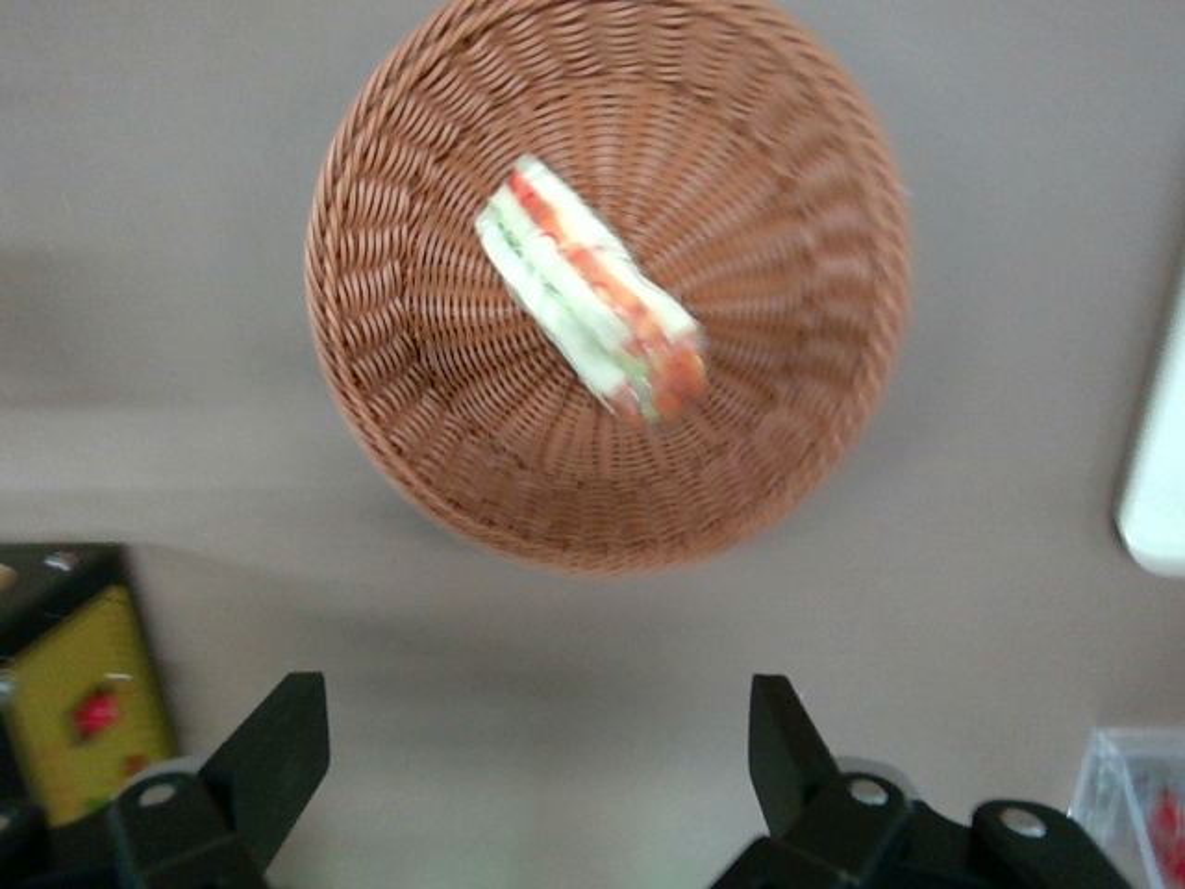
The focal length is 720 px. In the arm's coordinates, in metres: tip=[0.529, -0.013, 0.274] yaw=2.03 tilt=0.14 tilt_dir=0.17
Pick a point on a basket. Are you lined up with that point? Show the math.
Basket: pixel (780, 463)
Spot straight below the gripper: (591, 413)
Error right in the picture ≈ 0.103 m
Error up in the picture ≈ -0.023 m
Picture right, in the arm's axes = (cos(yaw), sin(yaw)) = (cos(2.03), sin(2.03)) = (-0.443, 0.896)
Picture up, in the arm's axes = (-sin(yaw), cos(yaw)) = (-0.896, -0.443)
Move = error right × picture right + error up × picture up = 0.103 × (-0.443, 0.896) + (-0.023) × (-0.896, -0.443) = (-0.025, 0.102) m
Goal = tip + move = (0.529, -0.013) + (-0.025, 0.102) = (0.504, 0.089) m
Length of the move = √((-0.025)² + 0.102²) = 0.105 m
Lined up (within 0.02 m)? 0.105 ≥ 0.02, so no
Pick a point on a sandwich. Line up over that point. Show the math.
Sandwich: pixel (587, 291)
Spot straight below the gripper: (591, 413)
Error right in the picture ≈ 0.003 m
Error up in the picture ≈ 0.074 m
Picture right, in the arm's axes = (cos(yaw), sin(yaw)) = (cos(2.03), sin(2.03)) = (-0.443, 0.896)
Picture up, in the arm's axes = (-sin(yaw), cos(yaw)) = (-0.896, -0.443)
Move = error right × picture right + error up × picture up = 0.003 × (-0.443, 0.896) + 0.074 × (-0.896, -0.443) = (-0.068, -0.030) m
Goal = tip + move = (0.529, -0.013) + (-0.068, -0.030) = (0.461, -0.043) m
Length of the move = √((-0.068)² + (-0.030)²) = 0.074 m
Lined up to begin with (within 0.02 m)? 0.074 ≥ 0.02, so no
